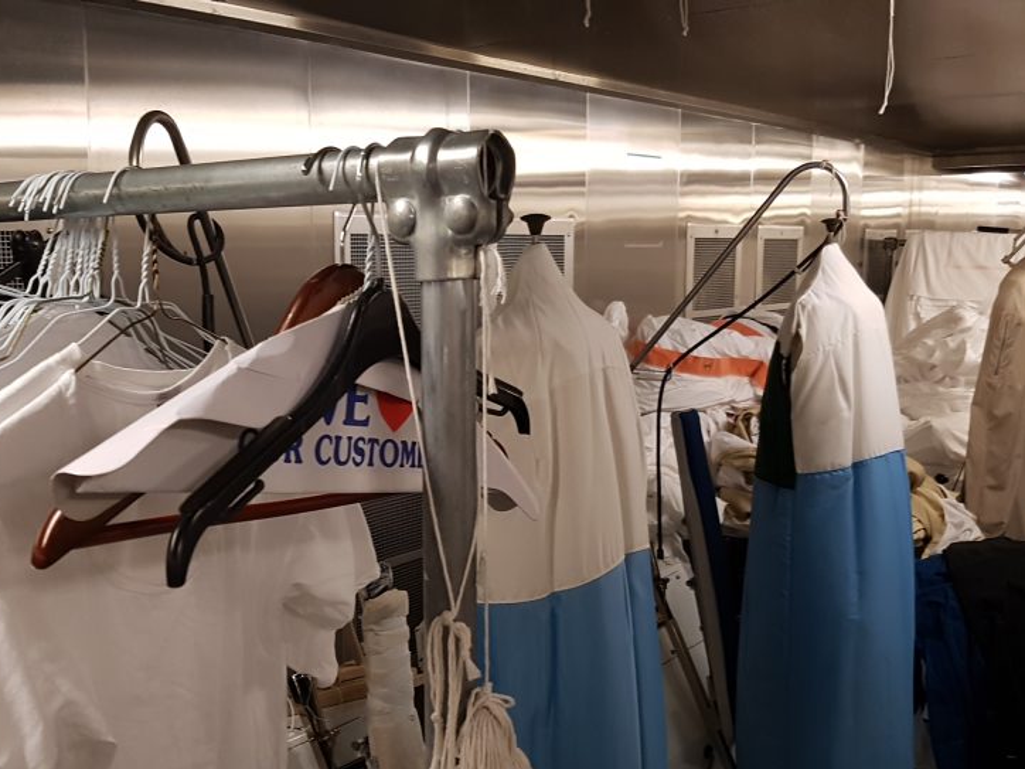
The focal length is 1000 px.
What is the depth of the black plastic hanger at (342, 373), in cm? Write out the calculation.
Endpoints: (409, 308), (172, 586)
Physical size ≈ 27.9 cm
Apparent size = sqrt((409 - 172)^2 + (586 - 308)^2) = 365 px
Depth = focal length * physical size / apparent size = 1000 * 27.9 / 365 = 76.4 cm
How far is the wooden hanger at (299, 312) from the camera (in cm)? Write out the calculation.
Endpoints: (36, 569), (362, 271)
Physical size ≈ 37.7 cm
Apparent size = sqrt((362 - 36)^2 + (569 - 271)^2) = 442 px
Depth = focal length * physical size / apparent size = 1000 * 37.7 / 442 = 85.3 cm
